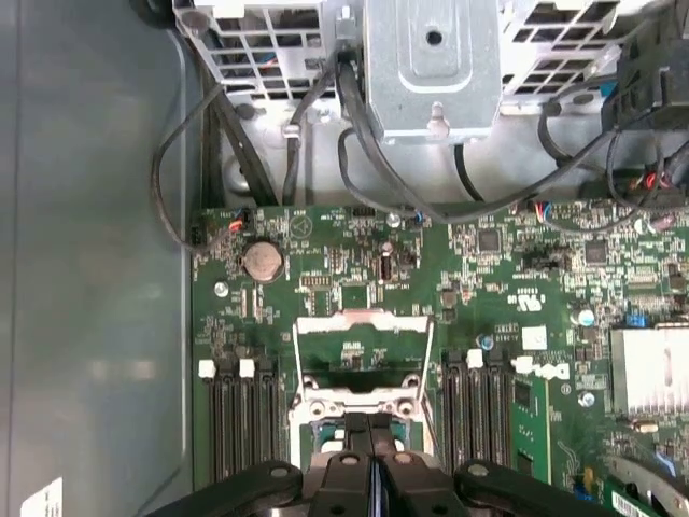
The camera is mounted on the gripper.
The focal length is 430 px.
Q1. Less than 10 cm from the camera: is that where the point at (138, 430) is? True or false?
A1. false

Q2. What depth does the camera see the point at (84, 106) at? (Unit: centimeters) Number only.
A2. 14.4

Q3. Along the viewing direction, how far away is the point at (282, 470)? (Unit: centimeters) Number only.
A3. 10.7

Q4. Give me the range from the camera to the point at (219, 375). (Unit: centimeters) Number only.
A4. 22.2

Q5. Need depth of the point at (230, 298) from the camera. (Unit: centimeters) Number only.
A5. 23.2

